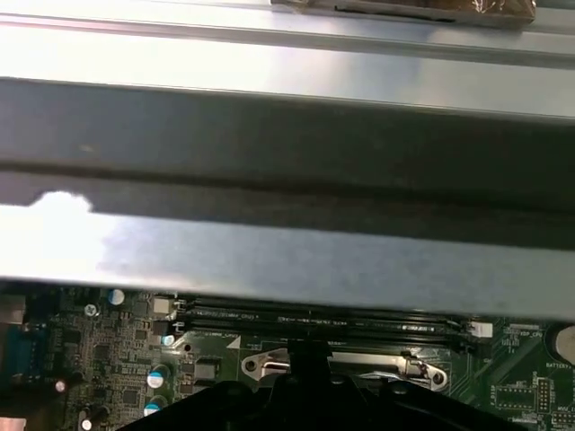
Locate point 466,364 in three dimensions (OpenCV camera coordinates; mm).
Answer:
(92, 74, 181)

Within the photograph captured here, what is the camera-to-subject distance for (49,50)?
21.5 cm

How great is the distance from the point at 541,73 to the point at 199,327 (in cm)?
25.3

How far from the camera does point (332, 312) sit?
18.0 cm

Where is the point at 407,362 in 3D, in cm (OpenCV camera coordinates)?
(6.1, 7.2, 17.9)

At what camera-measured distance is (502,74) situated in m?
0.219

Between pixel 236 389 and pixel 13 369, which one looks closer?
pixel 236 389

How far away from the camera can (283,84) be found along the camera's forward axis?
0.715 feet

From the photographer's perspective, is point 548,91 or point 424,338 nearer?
point 424,338

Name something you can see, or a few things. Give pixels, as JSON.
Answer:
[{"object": "case wall", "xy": [287, 144]}]

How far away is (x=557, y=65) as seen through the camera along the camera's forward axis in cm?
22.0

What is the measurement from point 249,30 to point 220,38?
19 mm

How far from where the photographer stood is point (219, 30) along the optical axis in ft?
0.720

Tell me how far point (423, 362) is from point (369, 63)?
0.175m

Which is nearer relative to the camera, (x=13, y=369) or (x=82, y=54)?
(x=13, y=369)

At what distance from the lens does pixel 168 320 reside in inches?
6.51

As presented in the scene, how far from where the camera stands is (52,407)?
0.549 ft

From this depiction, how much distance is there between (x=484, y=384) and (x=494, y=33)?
20.8 cm
